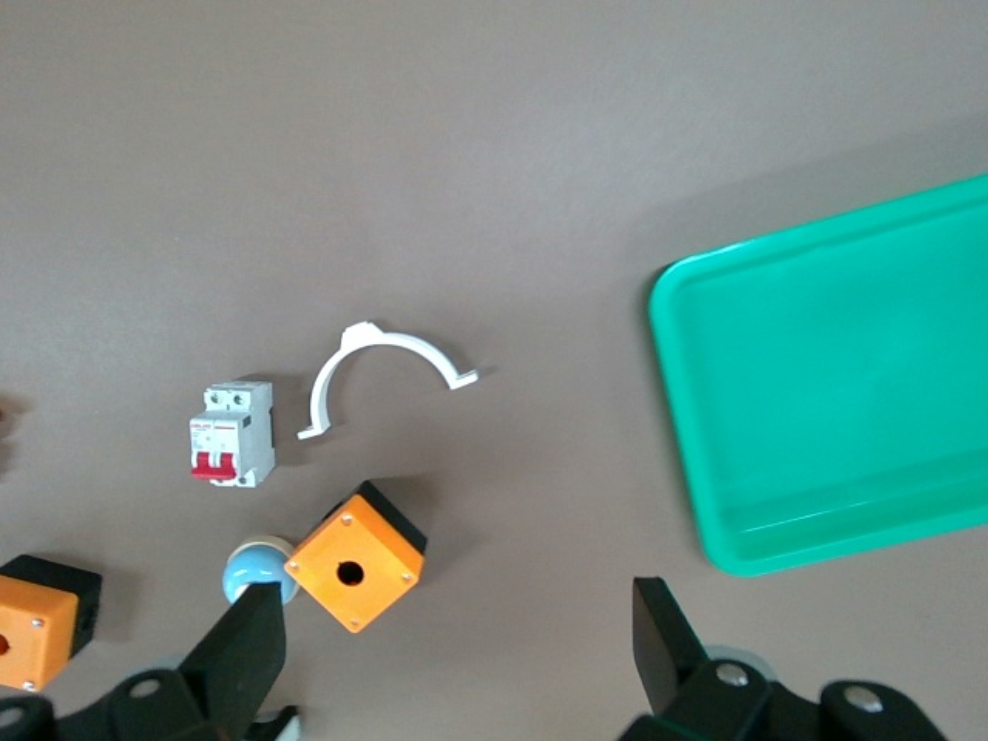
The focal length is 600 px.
### Measure the width of the breaker located at [232, 433] from the image.
Best guess: 0.060 m.

### What's the distance to the breaker located at [232, 433] from the camera position?
Approximately 0.431 m.

### So how far away from us is the green tray located at [822, 346] in this picture?
I'd say 0.463 m.

